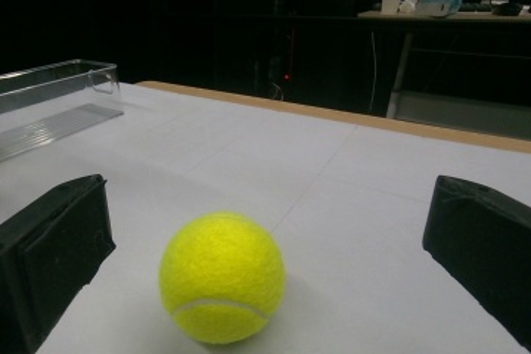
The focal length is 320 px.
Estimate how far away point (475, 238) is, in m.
0.075
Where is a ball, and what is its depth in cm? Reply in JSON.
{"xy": [223, 275], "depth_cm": 14.2}
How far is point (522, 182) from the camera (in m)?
0.304
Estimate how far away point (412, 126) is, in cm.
46.2
